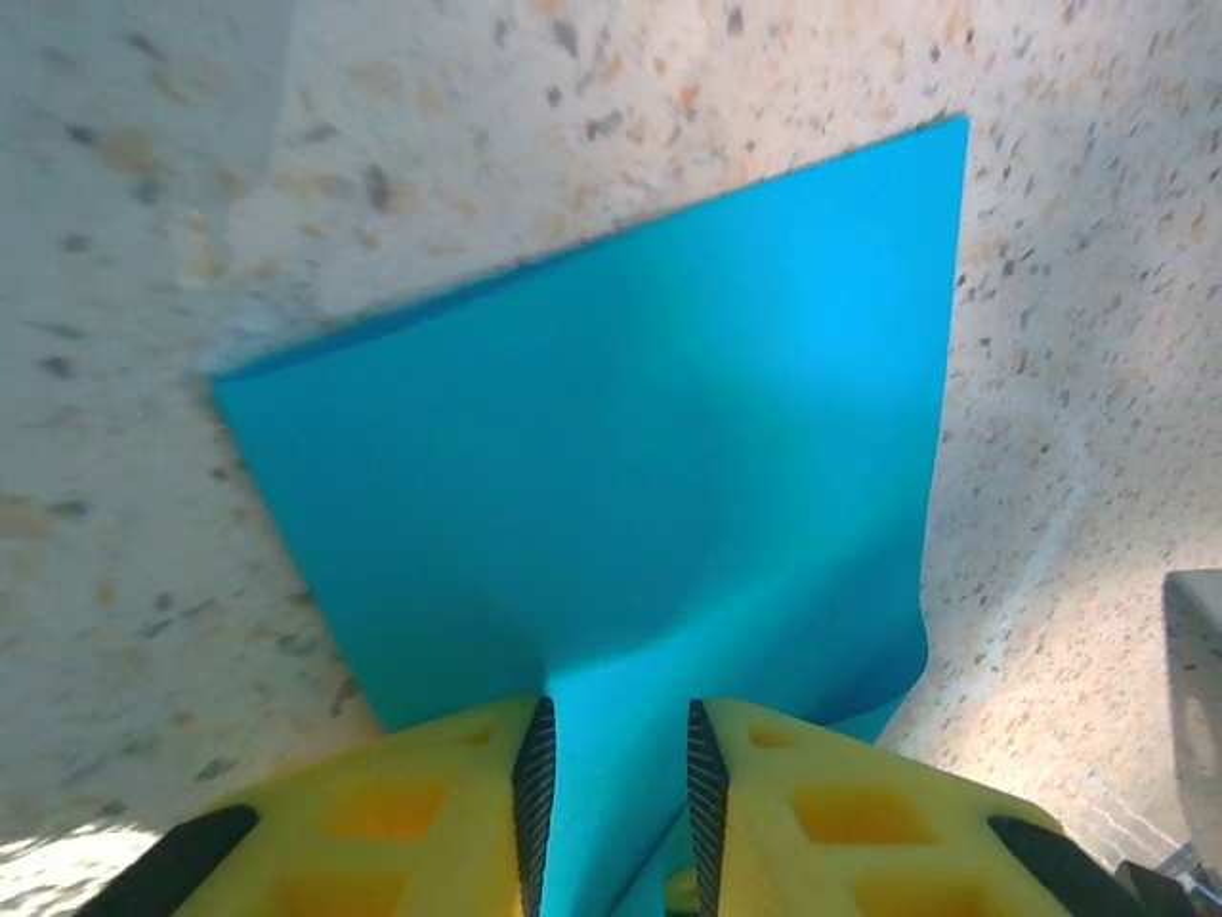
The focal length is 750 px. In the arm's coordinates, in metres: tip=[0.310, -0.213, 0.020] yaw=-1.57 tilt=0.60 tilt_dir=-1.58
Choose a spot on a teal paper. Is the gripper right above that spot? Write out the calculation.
Teal paper: at (617, 478)
Spot straight below the gripper: (583, 688)
Offset right in the image ≈ 0.005 m
Offset up in the image ≈ 0.030 m
Image right, in the arm's axes = (cos(yaw), sin(yaw)) = (cos(-1.57), sin(-1.57)) = (0.001, -1.000)
Image up, in the arm's axes = (-sin(yaw), cos(yaw)) = (1.000, 0.001)
Move = offset right × image right + offset up × image up = 0.005 × (0.001, -1.000) + 0.030 × (1.000, 0.001) = (0.030, -0.005) m
Goal = tip + move = (0.310, -0.213) + (0.030, -0.005) = (0.340, -0.218) m
Distance to move = √(0.030² + (-0.005)²) = 0.030 m
Lined up (within 0.02 m)? 0.030 ≥ 0.02, so no
